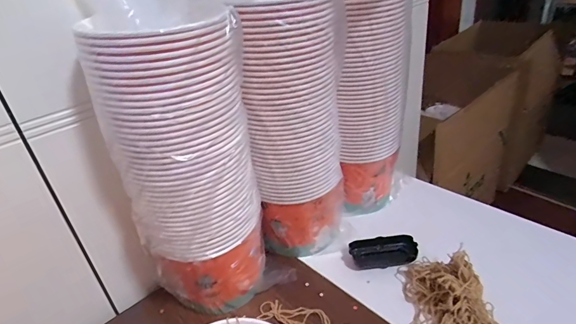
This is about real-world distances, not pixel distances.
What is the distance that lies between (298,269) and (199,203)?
0.885 feet

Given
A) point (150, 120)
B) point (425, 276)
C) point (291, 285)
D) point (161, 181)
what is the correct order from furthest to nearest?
point (291, 285), point (425, 276), point (161, 181), point (150, 120)

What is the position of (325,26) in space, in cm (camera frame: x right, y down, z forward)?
(4.9, -17.7, 46.8)

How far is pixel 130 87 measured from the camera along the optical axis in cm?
36.8

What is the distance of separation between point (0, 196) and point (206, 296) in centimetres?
29.7

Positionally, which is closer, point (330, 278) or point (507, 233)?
point (330, 278)

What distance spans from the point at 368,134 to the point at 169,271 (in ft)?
1.280

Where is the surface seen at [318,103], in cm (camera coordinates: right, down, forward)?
(4.3, -8.3, 50.9)

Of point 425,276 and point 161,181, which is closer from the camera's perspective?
point 161,181

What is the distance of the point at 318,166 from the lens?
22.10 inches

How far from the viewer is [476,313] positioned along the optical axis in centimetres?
48.8

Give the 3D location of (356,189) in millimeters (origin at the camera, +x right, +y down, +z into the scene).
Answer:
(132, 52, 704)

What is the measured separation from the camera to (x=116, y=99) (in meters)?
0.376

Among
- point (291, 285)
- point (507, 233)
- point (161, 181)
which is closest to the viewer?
point (161, 181)

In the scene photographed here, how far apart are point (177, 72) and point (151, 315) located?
0.419 metres

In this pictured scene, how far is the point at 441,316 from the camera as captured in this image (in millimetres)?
509

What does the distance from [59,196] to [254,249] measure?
0.920 ft

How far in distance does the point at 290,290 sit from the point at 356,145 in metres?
0.273

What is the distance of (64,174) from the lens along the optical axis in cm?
49.1

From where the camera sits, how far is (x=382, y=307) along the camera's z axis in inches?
21.73

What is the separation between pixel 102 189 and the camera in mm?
524

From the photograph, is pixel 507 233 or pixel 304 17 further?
pixel 507 233

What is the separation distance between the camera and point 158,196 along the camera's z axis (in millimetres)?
442
